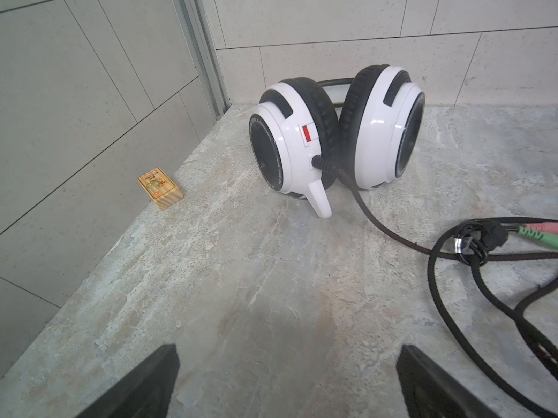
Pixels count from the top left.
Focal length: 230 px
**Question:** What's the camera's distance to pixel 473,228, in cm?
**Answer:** 17.8 centimetres

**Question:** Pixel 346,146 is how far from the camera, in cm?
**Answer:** 19.3 centimetres

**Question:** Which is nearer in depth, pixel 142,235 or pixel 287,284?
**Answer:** pixel 287,284

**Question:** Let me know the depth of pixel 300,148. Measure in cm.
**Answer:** 18.4 centimetres

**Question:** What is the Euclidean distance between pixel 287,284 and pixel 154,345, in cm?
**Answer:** 10.7 centimetres

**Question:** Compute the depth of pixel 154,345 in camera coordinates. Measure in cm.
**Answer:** 17.2 centimetres

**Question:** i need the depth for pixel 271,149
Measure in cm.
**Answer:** 20.2 centimetres

